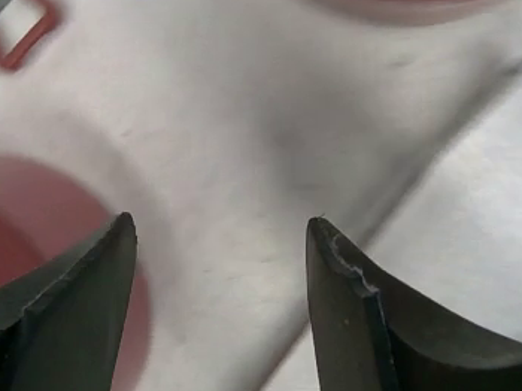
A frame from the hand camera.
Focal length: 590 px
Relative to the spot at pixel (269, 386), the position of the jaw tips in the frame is higher.
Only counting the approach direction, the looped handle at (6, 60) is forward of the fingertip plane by 11.0 cm.
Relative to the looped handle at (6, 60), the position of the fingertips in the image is lower.
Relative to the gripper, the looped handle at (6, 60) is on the left.
